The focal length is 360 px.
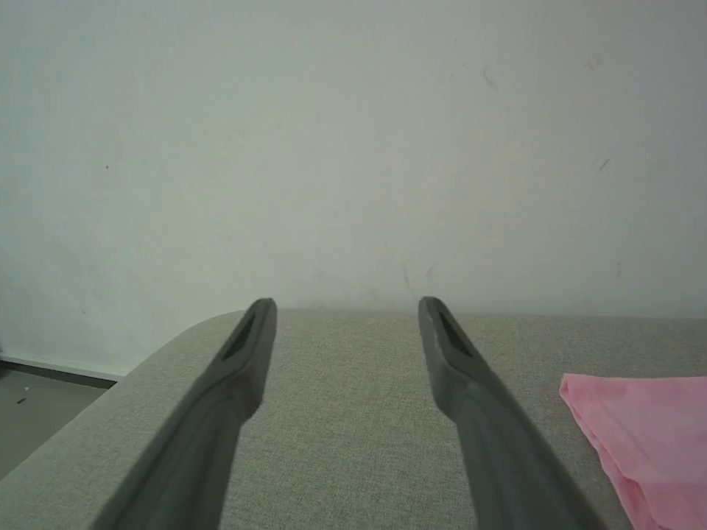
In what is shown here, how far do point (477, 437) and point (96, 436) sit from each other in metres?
0.37

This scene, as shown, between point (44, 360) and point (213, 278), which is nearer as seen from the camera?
point (213, 278)

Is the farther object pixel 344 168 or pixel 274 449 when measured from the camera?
pixel 344 168

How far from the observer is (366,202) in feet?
1.61

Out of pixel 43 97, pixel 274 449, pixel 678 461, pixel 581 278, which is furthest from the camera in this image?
pixel 43 97

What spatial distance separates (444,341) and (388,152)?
1.314ft

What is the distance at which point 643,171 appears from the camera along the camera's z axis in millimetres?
370

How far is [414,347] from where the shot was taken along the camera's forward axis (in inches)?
13.25

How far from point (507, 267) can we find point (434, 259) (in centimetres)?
9.7

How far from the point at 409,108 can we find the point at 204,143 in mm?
303

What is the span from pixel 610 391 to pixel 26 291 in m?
1.15

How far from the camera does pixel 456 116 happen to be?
405mm

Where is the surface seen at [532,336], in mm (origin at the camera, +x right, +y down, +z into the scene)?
(158, 64, 317)

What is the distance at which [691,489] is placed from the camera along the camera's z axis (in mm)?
171

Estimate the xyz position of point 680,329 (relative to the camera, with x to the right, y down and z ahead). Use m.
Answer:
(0.272, 0.054, 0.289)

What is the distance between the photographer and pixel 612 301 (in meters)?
0.45

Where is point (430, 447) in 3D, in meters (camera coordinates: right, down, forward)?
(0.048, 0.115, 0.229)

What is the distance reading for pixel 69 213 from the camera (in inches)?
26.86

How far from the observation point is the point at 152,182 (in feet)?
1.92

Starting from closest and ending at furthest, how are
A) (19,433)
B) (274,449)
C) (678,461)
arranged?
(678,461) < (274,449) < (19,433)

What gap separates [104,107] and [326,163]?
368 millimetres

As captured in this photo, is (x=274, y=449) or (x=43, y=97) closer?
(x=274, y=449)

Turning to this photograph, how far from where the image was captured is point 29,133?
620 millimetres
